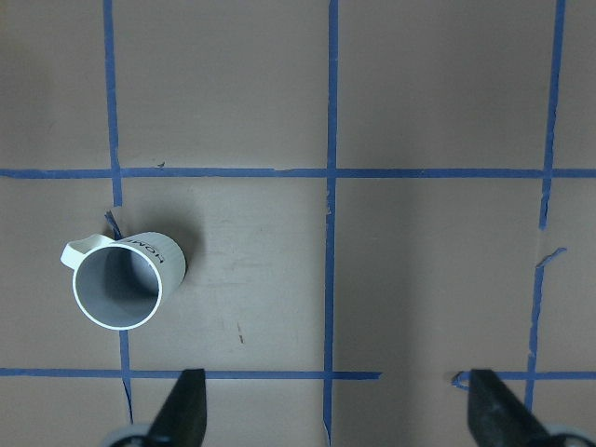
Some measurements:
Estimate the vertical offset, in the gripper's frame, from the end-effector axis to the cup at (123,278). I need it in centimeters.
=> Down by 3.9cm
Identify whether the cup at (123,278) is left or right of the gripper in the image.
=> Left
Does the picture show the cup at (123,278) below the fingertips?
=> No
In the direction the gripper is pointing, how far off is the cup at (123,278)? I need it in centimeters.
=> 32.1cm
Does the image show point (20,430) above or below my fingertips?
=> Below
